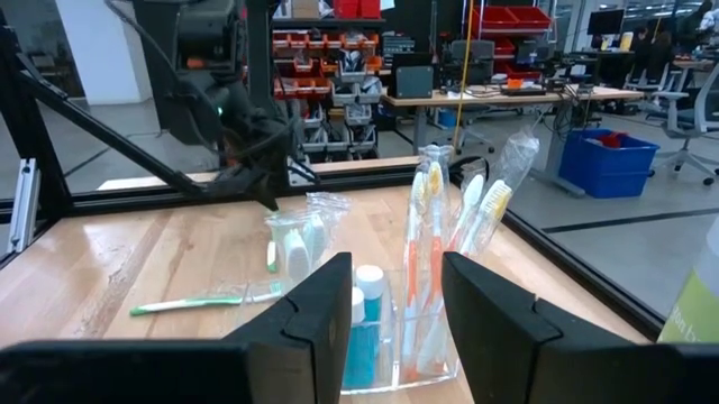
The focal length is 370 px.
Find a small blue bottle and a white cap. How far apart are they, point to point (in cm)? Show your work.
Small blue bottle: at (357, 377), depth ≈ 30.3 cm
White cap: at (367, 274), depth ≈ 30.5 cm
Gap across the image ≈ 8.7 cm
Depth gap = 30.5 - 30.3 = 0.2 cm
Straight-line distance = sqrt(gap across the image^2 + depth gap^2) = sqrt(8.7^2 + 0.2^2) = 8.7 cm
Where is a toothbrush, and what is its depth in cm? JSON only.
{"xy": [473, 192], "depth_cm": 33.2}
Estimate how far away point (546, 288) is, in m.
0.435
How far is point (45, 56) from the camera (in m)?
4.474
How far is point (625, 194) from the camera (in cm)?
281.1
